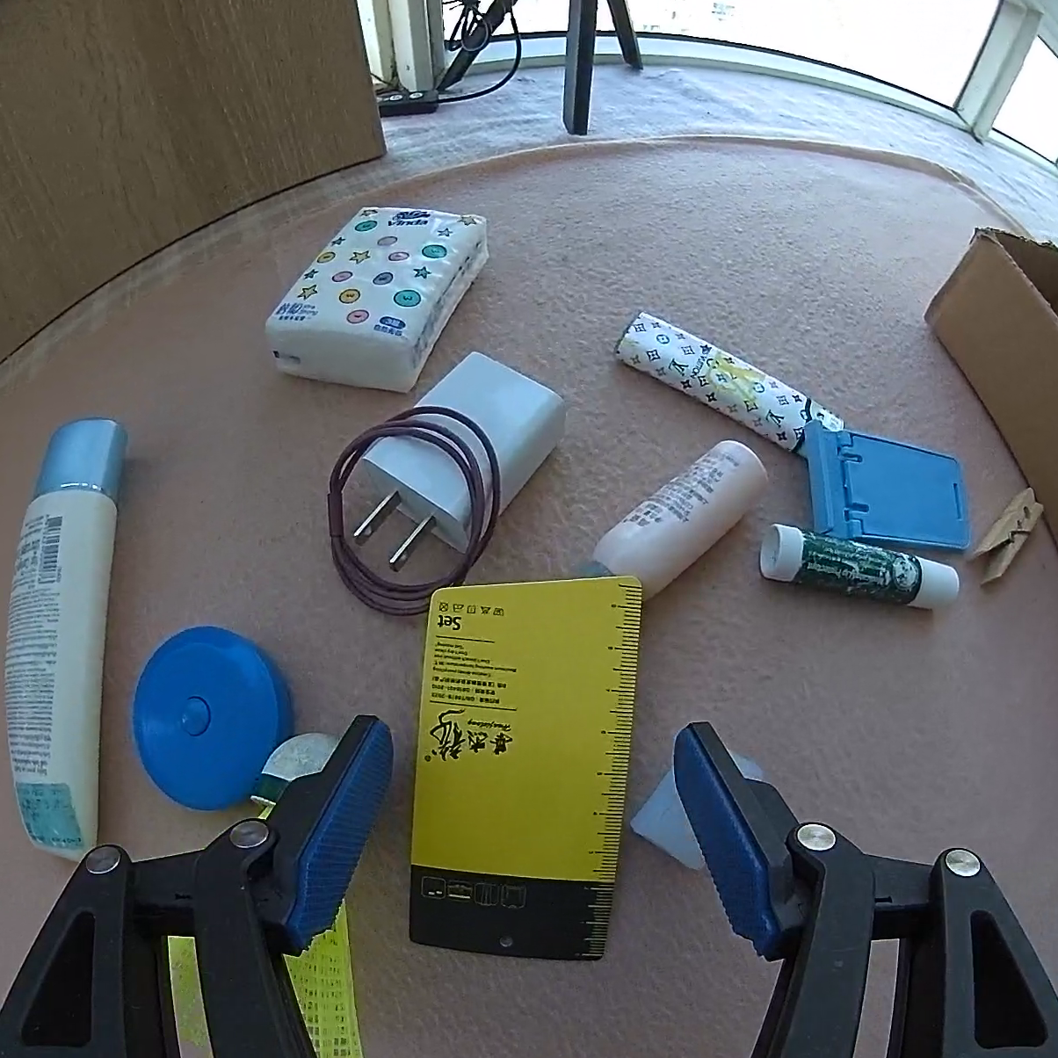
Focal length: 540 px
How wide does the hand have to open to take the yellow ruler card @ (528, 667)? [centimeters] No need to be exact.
5

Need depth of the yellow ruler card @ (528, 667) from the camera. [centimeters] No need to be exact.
12

